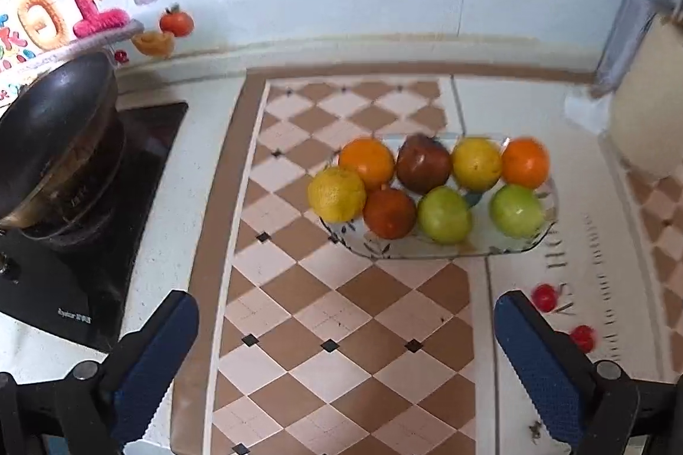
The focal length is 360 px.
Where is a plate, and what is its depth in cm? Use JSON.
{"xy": [353, 235], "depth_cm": 38.5}
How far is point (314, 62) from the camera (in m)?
0.560
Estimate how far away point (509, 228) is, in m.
0.344
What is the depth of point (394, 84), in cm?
53.0
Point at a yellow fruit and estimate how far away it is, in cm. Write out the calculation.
Pixel: (336, 192)
Edge pixels: (309, 203), (364, 185)
Apparent span = sqrt((364 - 309)^2 + (203 - 185)^2) = 58 px
Physical span: about 5.6 cm
Depth = focal length * physical span / apparent span = 360 * 5.6 / 58 = 34.8 cm
